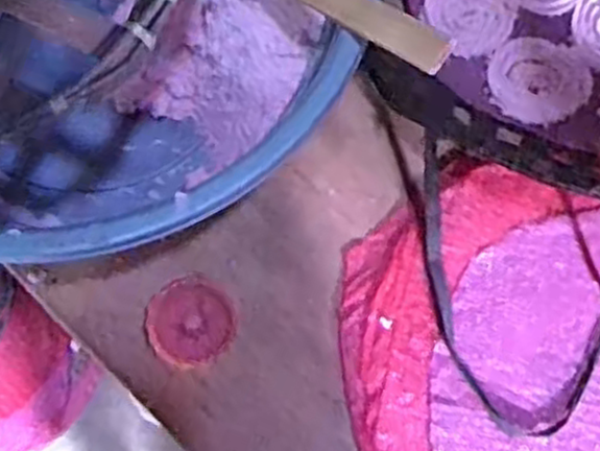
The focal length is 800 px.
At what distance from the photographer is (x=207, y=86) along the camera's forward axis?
1.987 feet

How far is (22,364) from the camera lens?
1297 millimetres

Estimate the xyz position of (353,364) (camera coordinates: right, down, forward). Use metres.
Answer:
(0.039, 0.102, 0.592)

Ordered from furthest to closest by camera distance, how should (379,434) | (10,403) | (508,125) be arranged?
(10,403) > (508,125) > (379,434)

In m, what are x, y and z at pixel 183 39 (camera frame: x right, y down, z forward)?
(-0.089, -0.141, 0.605)

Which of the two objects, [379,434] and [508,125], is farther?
[508,125]

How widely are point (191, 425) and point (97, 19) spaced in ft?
1.028

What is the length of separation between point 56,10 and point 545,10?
1.447 feet

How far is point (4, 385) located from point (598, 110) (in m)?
1.010

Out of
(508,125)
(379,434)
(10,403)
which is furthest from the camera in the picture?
(10,403)

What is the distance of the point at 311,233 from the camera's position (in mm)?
631

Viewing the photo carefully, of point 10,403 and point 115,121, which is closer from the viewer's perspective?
point 115,121

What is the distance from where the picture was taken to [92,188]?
0.628 metres

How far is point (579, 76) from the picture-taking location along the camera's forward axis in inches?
25.44

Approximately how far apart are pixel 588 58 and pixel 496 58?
74mm

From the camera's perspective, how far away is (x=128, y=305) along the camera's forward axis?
23.72 inches

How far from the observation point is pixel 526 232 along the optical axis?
63.0cm

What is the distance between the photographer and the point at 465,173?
0.636 m

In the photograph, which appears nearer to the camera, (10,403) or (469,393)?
(469,393)

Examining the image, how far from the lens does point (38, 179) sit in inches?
24.44

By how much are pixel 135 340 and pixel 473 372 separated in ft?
0.823

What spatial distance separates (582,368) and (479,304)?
0.087 meters

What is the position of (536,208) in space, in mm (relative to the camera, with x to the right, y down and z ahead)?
(186, -14, 634)
